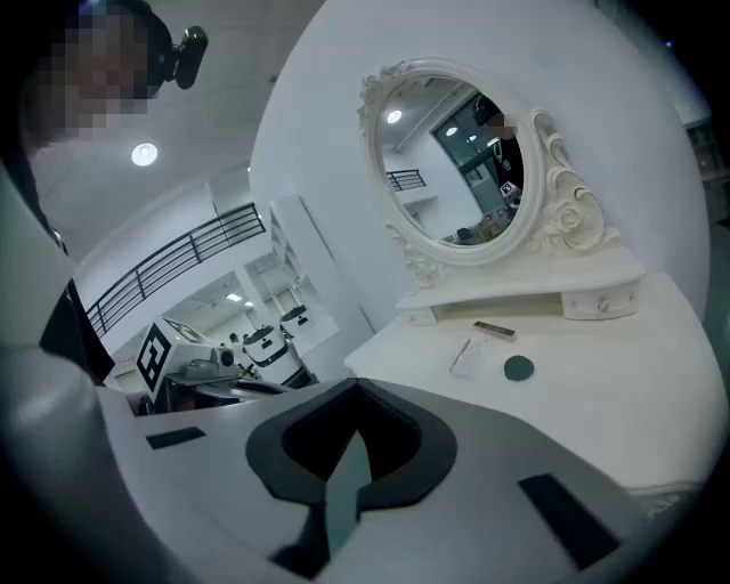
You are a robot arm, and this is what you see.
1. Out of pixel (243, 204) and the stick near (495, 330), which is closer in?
stick near (495, 330)
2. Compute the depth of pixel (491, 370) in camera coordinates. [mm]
280
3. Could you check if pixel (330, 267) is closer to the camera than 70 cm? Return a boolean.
False
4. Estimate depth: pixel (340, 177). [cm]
82.4
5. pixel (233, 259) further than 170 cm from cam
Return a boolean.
True
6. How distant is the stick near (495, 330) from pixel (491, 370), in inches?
4.4
